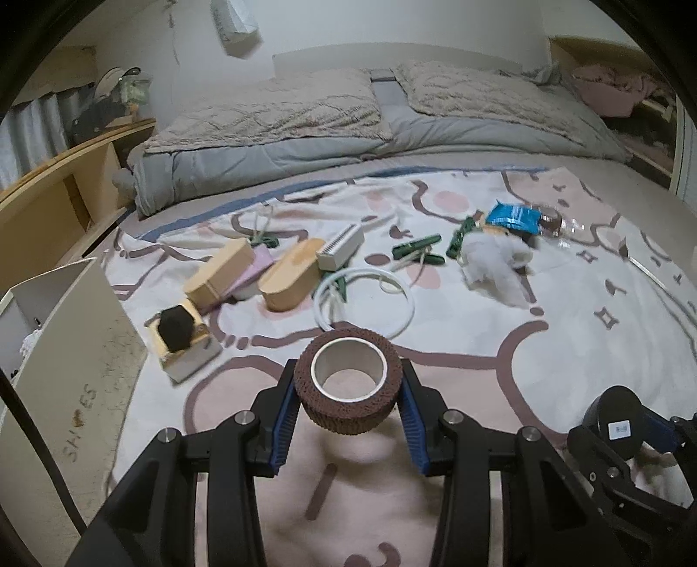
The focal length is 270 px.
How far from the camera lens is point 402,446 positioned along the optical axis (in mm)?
130

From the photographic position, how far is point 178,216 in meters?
0.516

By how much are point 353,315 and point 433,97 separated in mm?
756

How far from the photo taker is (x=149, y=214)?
554 millimetres

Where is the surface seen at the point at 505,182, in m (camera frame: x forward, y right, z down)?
(0.355, 0.261, -0.191)

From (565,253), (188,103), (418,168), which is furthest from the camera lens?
(188,103)

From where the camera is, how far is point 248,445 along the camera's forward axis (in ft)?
0.219

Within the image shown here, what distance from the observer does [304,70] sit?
2.403 feet

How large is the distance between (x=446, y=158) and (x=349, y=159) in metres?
0.248

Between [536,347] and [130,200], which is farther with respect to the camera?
[130,200]

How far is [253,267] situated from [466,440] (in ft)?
0.821

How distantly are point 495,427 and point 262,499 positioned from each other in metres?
0.139

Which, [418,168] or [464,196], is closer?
[464,196]

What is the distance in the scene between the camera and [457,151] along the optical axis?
617mm

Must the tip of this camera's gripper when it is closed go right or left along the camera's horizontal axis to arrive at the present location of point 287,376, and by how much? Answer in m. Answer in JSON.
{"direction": "left", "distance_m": 0.022}

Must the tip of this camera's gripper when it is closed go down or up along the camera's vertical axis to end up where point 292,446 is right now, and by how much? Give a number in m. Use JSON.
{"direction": "down", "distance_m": 0.052}

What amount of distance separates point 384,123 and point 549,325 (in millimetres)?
642

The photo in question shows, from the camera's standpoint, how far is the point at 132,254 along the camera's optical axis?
0.328m

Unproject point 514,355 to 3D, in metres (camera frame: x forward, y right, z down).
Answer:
(0.159, 0.119, 0.040)

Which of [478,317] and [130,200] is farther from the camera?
[130,200]

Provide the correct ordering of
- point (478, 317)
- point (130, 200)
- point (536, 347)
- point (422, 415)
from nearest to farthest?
point (422, 415) → point (536, 347) → point (478, 317) → point (130, 200)

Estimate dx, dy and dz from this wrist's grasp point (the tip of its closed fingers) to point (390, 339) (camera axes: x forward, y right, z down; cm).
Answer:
(6.1, 3.3, -0.6)

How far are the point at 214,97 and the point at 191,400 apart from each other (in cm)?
96.7

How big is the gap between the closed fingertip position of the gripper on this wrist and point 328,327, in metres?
0.073

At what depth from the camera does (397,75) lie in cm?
70.4

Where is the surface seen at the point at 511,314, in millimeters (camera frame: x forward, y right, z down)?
(186, 133, 12)

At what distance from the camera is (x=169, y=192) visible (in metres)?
0.551
